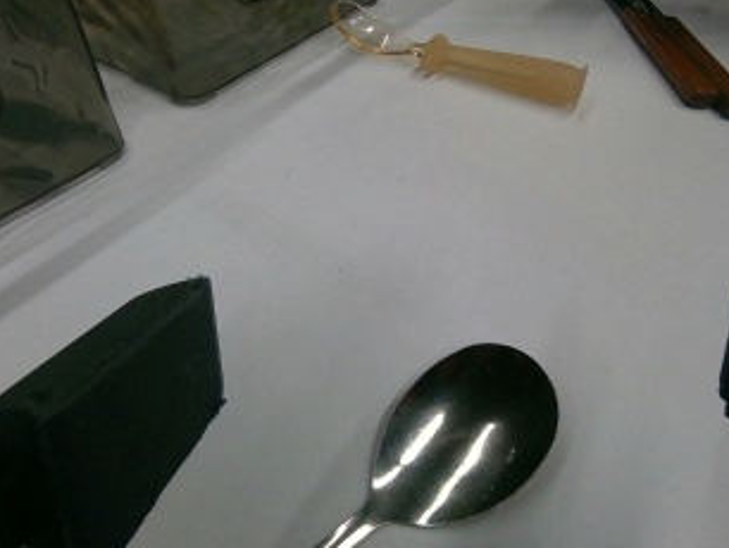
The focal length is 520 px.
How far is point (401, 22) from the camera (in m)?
0.292
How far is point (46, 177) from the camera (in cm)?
17.2
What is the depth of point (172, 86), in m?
0.212
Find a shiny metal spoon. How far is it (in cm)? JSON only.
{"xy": [470, 427], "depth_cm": 13.2}
